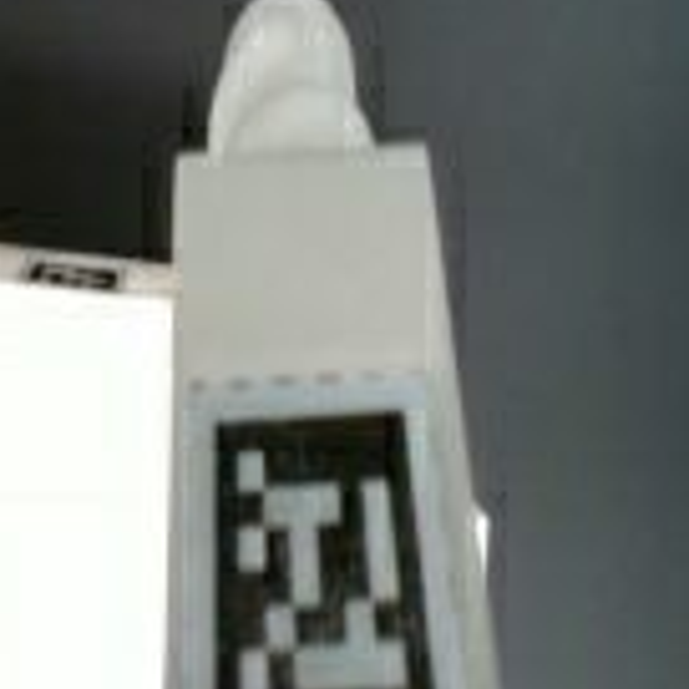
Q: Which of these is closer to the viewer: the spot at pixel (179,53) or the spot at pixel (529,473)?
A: spot at pixel (179,53)
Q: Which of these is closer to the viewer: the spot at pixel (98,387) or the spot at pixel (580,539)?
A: spot at pixel (98,387)
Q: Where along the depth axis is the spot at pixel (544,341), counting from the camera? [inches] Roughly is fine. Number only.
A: 9
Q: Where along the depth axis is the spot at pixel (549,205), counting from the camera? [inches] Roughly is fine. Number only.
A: 9
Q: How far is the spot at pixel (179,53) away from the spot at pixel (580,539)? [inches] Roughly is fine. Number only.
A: 5
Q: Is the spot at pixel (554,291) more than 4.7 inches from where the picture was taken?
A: Yes
